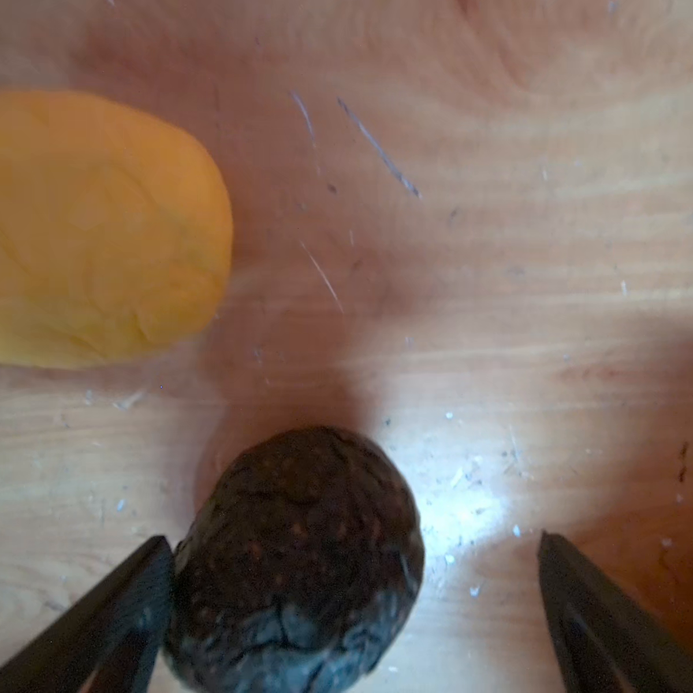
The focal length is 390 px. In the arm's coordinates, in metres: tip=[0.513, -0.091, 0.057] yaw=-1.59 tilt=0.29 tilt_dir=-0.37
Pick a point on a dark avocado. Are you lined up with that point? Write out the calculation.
Dark avocado: at (300, 558)
Where the gripper would land: (351, 558)
Gap right in the image ≈ -0.012 m
Gap up in the image ≈ 0.004 m
Image right, in the arm's axes = (cos(yaw), sin(yaw)) = (cos(-1.59), sin(-1.59)) = (-0.019, -1.000)
Image up, in the arm's axes = (-sin(yaw), cos(yaw)) = (1.000, -0.019)
Move = gap right × image right + gap up × image up = -0.012 × (-0.019, -1.000) + 0.004 × (1.000, -0.019) = (0.004, 0.012) m
Goal = tip + move = (0.513, -0.091) + (0.004, 0.012) = (0.517, -0.079) m
Length of the move = √(0.004² + 0.012²) = 0.013 m
Lined up (within 0.02 m)? 0.013 < 0.02, so yes
